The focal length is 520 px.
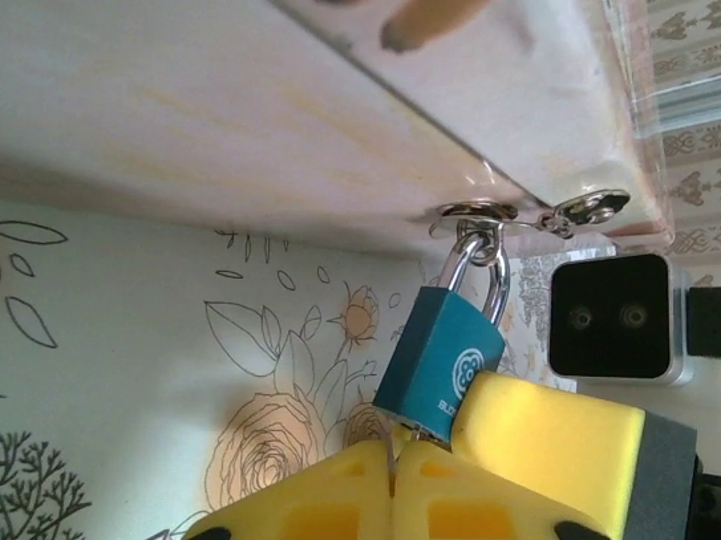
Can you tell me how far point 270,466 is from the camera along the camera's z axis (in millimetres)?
124

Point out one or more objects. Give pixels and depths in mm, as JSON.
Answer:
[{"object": "padlock", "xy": [438, 360], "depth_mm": 90}, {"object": "key", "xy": [391, 450], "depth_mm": 86}]

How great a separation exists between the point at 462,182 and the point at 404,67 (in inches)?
1.43

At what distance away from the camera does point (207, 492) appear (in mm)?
108

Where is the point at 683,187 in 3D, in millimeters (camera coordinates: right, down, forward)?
(431, -110, 669)

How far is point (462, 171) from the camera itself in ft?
0.255

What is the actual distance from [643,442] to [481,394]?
3.4 centimetres

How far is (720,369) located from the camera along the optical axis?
15.5 centimetres

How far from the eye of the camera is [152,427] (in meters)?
0.100

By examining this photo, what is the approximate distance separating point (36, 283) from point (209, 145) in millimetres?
42

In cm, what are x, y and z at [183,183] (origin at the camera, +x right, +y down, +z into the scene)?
(-2.8, -1.4, 8.3)

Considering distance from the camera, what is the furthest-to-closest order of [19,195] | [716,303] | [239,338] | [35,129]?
[716,303] > [239,338] > [19,195] > [35,129]

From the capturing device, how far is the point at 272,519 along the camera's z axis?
6.7 cm

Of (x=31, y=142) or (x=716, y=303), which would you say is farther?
(x=716, y=303)

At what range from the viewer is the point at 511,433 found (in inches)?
3.64

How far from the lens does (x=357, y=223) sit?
0.374 feet

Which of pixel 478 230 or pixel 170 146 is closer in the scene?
pixel 170 146

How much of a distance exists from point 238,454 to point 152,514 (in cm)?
2.3
